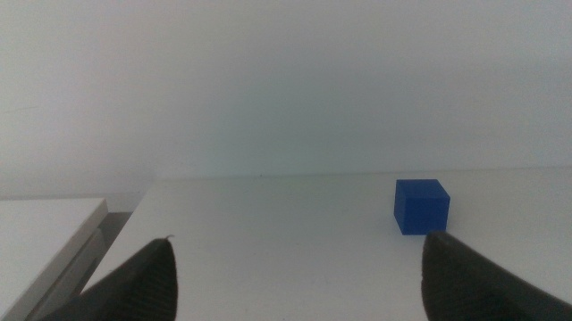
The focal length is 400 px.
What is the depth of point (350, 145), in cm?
63.3
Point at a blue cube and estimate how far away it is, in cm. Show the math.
Location: (422, 196)
Edges: (422, 179), (422, 234)
Span in pixels = 234 - 179 = 55 px
Actual span ≈ 6.6 cm
Depth = focal length * actual span / span in pixels = 400 * 6.6 / 55 = 48.0 cm
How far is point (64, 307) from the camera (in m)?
0.082
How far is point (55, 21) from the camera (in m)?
0.559
